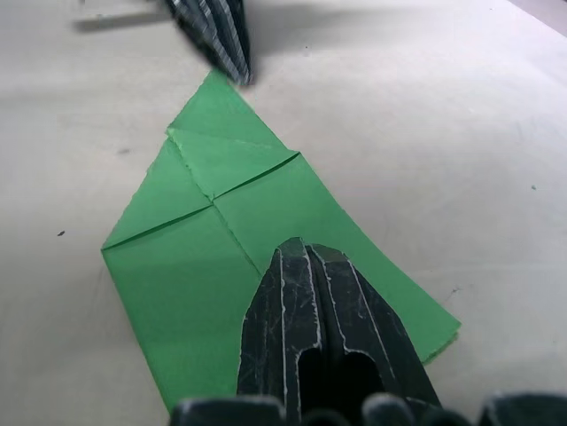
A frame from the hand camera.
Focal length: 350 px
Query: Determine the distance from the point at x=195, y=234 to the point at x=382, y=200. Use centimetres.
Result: About 6.2 cm, straight-line.
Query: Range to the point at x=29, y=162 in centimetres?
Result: Its depth is about 10.6 cm.
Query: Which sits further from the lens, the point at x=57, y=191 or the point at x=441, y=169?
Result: The farther one is the point at x=441, y=169.
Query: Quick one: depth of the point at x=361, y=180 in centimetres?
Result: Its depth is about 11.7 cm.
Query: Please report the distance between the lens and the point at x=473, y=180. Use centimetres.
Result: Roughly 12.4 cm.
